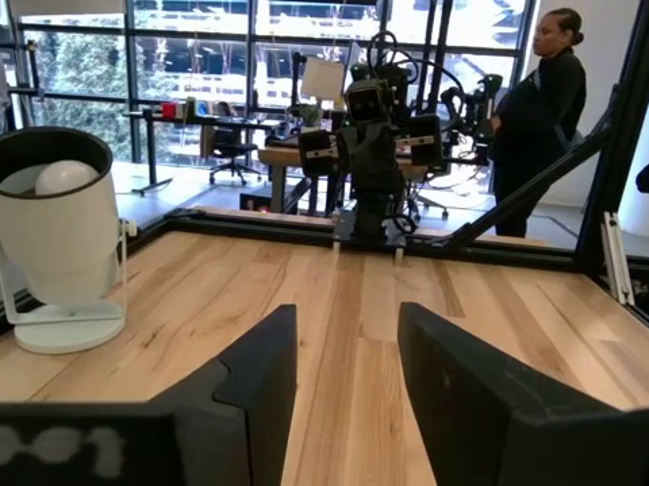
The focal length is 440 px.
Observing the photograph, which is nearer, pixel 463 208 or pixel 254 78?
pixel 463 208

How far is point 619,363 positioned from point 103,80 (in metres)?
4.593

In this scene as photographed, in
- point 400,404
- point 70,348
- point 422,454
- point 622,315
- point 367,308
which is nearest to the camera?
point 422,454

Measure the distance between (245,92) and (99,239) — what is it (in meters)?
3.857

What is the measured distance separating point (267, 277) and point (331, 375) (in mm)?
241

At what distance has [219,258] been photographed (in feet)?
2.239

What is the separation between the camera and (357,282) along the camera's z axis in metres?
0.635

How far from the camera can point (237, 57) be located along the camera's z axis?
12.859ft

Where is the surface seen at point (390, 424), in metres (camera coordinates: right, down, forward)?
(0.053, 0.149, 0.357)

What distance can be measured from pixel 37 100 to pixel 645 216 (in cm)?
547.3

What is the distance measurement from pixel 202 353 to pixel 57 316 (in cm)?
16.0

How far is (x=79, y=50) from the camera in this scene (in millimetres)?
3994

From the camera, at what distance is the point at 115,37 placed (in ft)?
12.976

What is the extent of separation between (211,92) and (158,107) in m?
0.502

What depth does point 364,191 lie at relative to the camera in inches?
29.20

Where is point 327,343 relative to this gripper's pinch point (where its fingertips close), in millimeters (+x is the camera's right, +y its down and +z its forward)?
(-4, 88, 359)

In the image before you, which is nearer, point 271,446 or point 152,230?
point 271,446

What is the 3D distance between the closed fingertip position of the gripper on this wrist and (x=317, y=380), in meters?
0.316

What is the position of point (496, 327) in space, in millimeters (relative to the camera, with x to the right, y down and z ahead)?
(208, 103, 533)

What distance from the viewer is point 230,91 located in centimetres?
397.4

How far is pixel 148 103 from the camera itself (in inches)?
159.38

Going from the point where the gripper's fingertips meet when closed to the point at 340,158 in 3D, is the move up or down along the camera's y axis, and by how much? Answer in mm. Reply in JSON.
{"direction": "up", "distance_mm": 135}

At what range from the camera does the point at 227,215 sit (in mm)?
871

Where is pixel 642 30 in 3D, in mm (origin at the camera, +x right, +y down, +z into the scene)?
(442, -296, 618)

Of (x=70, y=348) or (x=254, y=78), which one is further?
(x=254, y=78)

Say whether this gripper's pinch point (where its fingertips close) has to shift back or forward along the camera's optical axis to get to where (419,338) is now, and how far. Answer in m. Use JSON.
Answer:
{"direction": "back", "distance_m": 0.020}

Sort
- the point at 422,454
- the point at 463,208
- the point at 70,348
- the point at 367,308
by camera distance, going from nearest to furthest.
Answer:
the point at 422,454, the point at 70,348, the point at 367,308, the point at 463,208
